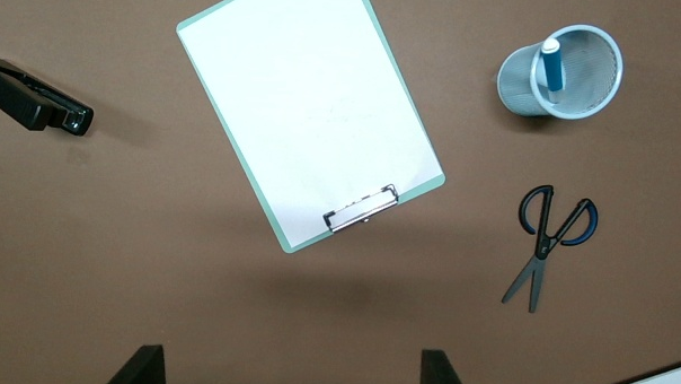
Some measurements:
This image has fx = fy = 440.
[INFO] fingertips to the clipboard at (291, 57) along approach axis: 38.3 centimeters.
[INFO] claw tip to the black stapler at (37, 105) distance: 43.6 centimeters.
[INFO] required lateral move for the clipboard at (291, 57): Left.
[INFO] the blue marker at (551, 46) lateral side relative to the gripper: Right.
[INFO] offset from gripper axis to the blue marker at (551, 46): Right: 22.5 centimeters / up: 17.4 centimeters.
